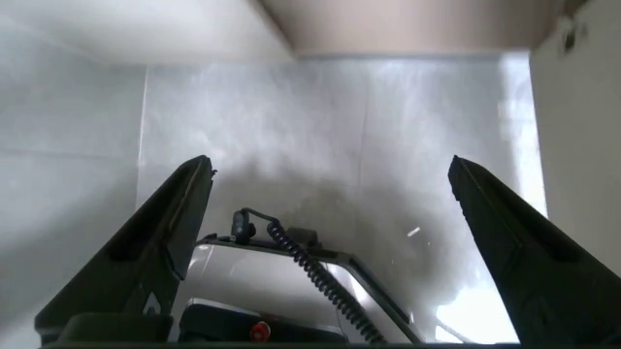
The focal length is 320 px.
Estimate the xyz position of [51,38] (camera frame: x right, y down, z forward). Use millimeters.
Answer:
(-470, -248, 575)

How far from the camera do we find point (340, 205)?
691 mm

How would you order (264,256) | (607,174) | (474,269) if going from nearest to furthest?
(607,174) → (264,256) → (474,269)

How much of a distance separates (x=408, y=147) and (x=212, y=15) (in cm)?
42.8

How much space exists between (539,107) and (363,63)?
319 mm

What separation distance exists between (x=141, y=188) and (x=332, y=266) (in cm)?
60.4

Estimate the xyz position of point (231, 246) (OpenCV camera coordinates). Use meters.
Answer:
(-0.118, 0.111, 0.482)

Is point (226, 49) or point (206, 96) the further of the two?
point (206, 96)

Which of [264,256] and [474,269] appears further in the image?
[474,269]

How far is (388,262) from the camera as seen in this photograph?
2.223 ft

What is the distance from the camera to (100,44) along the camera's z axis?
584 mm

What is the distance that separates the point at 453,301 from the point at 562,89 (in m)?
0.450

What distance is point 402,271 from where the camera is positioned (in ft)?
2.204

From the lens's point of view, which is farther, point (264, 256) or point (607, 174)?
point (264, 256)

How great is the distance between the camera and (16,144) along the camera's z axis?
1.756ft

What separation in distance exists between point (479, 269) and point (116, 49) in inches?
32.93

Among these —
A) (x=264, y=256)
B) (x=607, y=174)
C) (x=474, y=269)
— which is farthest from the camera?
(x=474, y=269)

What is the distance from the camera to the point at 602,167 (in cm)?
33.4

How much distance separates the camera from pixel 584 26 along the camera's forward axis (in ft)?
1.163

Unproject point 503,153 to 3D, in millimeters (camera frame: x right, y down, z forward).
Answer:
(366, -38, 595)

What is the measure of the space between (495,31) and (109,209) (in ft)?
2.764

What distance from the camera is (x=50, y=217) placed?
58.6 centimetres

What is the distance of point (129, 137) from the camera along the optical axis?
0.775m
